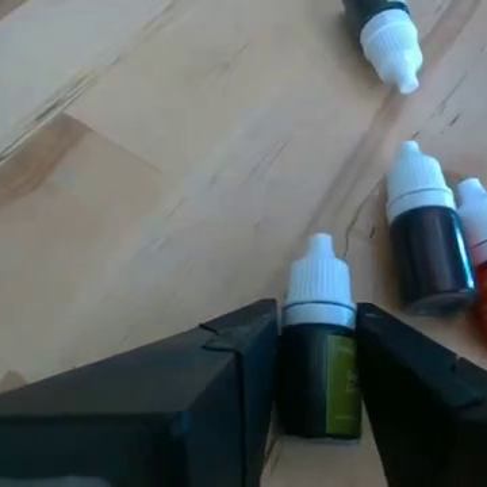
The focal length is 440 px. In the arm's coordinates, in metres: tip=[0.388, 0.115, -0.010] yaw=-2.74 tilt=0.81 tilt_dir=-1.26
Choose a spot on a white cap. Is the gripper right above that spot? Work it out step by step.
White cap: at (318, 276)
Going straight down, the gripper lands at: (320, 319)
Offset right in the image: about -0.003 m
Offset up in the image: about 0.005 m
Image right, in the arm's axes = (cos(yaw), sin(yaw)) = (cos(-2.74), sin(-2.74)) = (-0.920, -0.391)
Image up, in the arm's axes = (-sin(yaw), cos(yaw)) = (0.391, -0.920)
Move = offset right * image right + offset up * image up = -0.003 * (-0.920, -0.391) + 0.005 * (0.391, -0.920) = (0.005, -0.003) m
New position = tip + move = (0.388, 0.115) + (0.005, -0.003) = (0.393, 0.112) m
Distance to move = sqrt(0.005^2 + (-0.003)^2) = 0.006 m
Lined up (within 0.02 m)? 0.006 < 0.02, so yes
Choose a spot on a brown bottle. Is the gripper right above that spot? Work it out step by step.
Brown bottle: at (432, 244)
Going straight down, the gripper lands at: (320, 319)
Offset right in the image: about 0.023 m
Offset up in the image: about 0.013 m
Image right, in the arm's axes = (cos(yaw), sin(yaw)) = (cos(-2.74), sin(-2.74)) = (-0.920, -0.391)
Image up, in the arm's axes = (-sin(yaw), cos(yaw)) = (0.391, -0.920)
Move = offset right * image right + offset up * image up = 0.023 * (-0.920, -0.391) + 0.013 * (0.391, -0.920) = (-0.016, -0.021) m
New position = tip + move = (0.388, 0.115) + (-0.016, -0.021) = (0.372, 0.094) m
Distance to move = sqrt((-0.016)^2 + (-0.021)^2) = 0.026 m
Lined up (within 0.02 m)? 0.026 >= 0.02, so no
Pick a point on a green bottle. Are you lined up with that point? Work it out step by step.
Green bottle: at (321, 379)
Going straight down, the gripper lands at: (320, 319)
Offset right in the image: about -0.004 m
Offset up in the image: about -0.017 m
Image right, in the arm's axes = (cos(yaw), sin(yaw)) = (cos(-2.74), sin(-2.74)) = (-0.920, -0.391)
Image up, in the arm's axes = (-sin(yaw), cos(yaw)) = (0.391, -0.920)
Move = offset right * image right + offset up * image up = -0.004 * (-0.920, -0.391) + (-0.017) * (0.391, -0.920) = (-0.003, 0.017) m
New position = tip + move = (0.388, 0.115) + (-0.003, 0.017) = (0.385, 0.132) m
Distance to move = sqrt((-0.003)^2 + 0.017^2) = 0.017 m
Lined up (within 0.02 m)? 0.017 < 0.02, so yes
